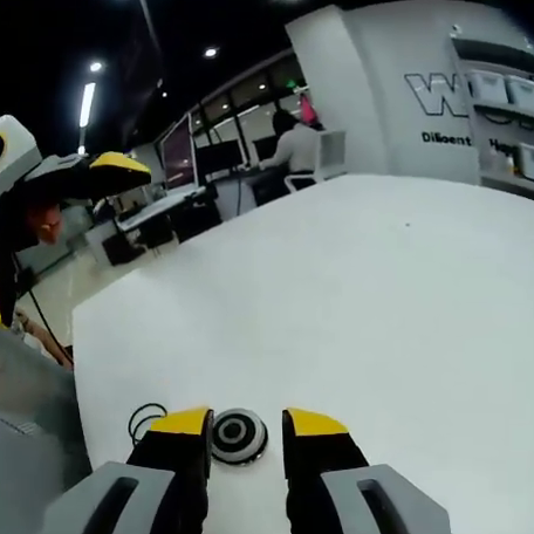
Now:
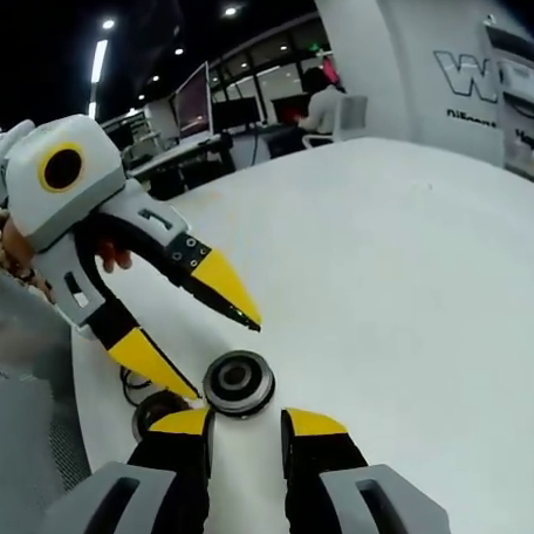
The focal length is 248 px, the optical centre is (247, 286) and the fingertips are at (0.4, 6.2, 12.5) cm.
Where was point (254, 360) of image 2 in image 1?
[248, 416]
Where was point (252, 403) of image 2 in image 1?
[248, 452]
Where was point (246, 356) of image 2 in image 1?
[241, 414]
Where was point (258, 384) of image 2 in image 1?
[253, 437]
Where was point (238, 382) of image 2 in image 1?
[235, 436]
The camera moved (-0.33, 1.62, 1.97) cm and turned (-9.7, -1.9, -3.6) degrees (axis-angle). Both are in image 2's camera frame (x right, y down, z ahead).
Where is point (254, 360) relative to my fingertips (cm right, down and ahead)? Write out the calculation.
In image 1: (248, 416)
Lens distortion: too large to triangulate
Depth by eye ≈ 14.5 cm
Right of the camera = (x - centre x) * depth / focal length = (254 - 247) * 14.5 / 248 = 0.4 cm
Down from the camera = (y - centre y) * depth / focal length = (360 - 286) * 14.5 / 248 = 4.3 cm
Offset = (right, down, depth) - fingertips = (0.4, 4.3, 14.5) - (0.4, 6.2, 12.5) = (0.0, -1.9, 2.0) cm
Would closing now pinch that exact spot? no
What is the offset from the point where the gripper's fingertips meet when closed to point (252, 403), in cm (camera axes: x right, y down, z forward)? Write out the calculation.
In image 1: (248, 452)
Lens distortion: too large to triangulate
Depth by eye ≈ 12.7 cm
Right of the camera ≈ 0.2 cm
Down from the camera ≈ 6.5 cm
Offset = (right, down, depth) - fingertips = (0.2, 6.5, 12.7) - (0.4, 6.2, 12.5) = (-0.2, 0.3, 0.2) cm
Would closing now pinch that exact spot? yes
